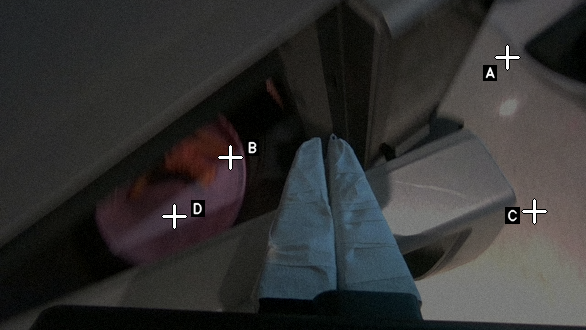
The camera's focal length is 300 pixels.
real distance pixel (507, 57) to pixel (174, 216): 472 mm
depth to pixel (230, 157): 349 mm
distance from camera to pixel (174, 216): 353 mm
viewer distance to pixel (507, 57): 383 mm
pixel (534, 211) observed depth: 336 mm
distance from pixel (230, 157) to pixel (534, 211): 359 mm
